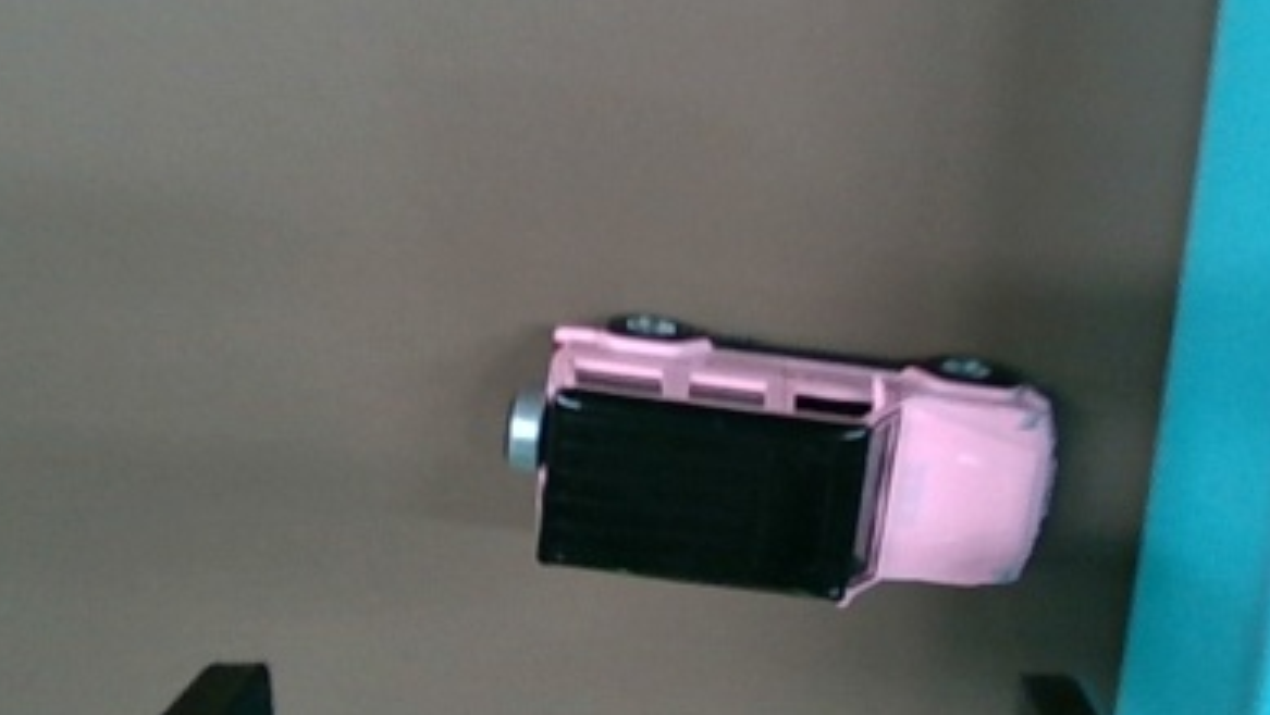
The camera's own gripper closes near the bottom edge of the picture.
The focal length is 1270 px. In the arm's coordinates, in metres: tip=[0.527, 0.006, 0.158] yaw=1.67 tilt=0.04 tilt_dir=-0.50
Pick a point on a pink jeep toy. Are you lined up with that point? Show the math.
Pink jeep toy: pixel (690, 458)
Spot straight below the gripper: (698, 427)
Error right in the picture: about -0.002 m
Error up in the picture: about -0.007 m
Picture right, in the arm's axes = (cos(yaw), sin(yaw)) = (cos(1.67), sin(1.67)) = (-0.099, 0.995)
Picture up, in the arm's axes = (-sin(yaw), cos(yaw)) = (-0.995, -0.099)
Move = error right * picture right + error up * picture up = -0.002 * (-0.099, 0.995) + (-0.007) * (-0.995, -0.099) = (0.007, -0.001) m
Goal = tip + move = (0.527, 0.006) + (0.007, -0.001) = (0.534, 0.005) m
Length of the move = sqrt(0.007^2 + (-0.001)^2) = 0.007 m
Lined up (within 0.02 m)? 0.007 < 0.02, so yes
